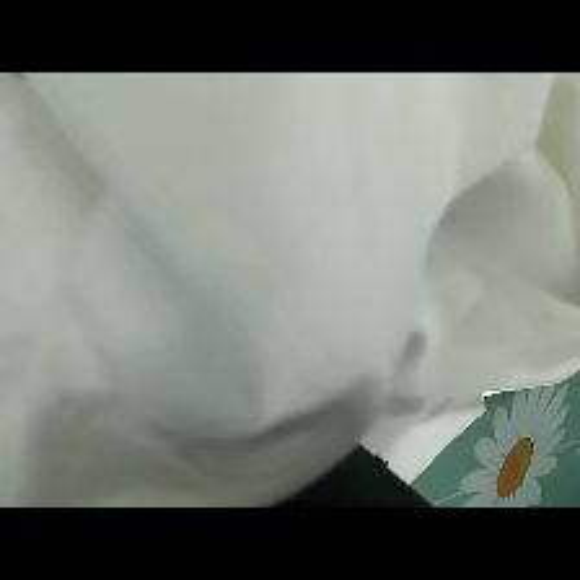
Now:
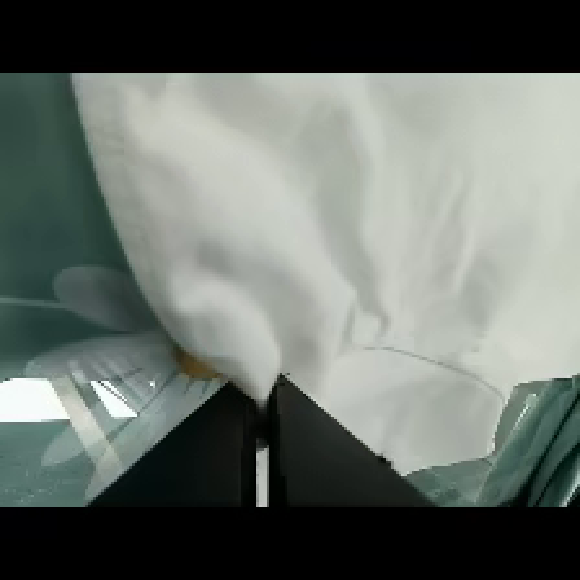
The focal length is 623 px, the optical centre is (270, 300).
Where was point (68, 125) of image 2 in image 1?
out of view
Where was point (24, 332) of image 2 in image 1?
out of view
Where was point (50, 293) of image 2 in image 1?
out of view
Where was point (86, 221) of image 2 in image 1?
out of view
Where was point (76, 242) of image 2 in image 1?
out of view
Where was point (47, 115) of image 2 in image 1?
out of view
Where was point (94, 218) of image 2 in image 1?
out of view
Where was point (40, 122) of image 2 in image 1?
out of view
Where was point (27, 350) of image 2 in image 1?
out of view
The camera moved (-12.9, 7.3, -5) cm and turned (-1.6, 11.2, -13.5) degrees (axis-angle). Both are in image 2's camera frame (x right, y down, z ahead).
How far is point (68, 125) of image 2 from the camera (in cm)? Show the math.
In image 1: out of view, so can't triangulate
Depth by eye ≈ 12.1 cm
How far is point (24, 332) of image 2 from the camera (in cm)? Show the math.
In image 1: out of view, so can't triangulate
Depth by eye ≈ 13.6 cm
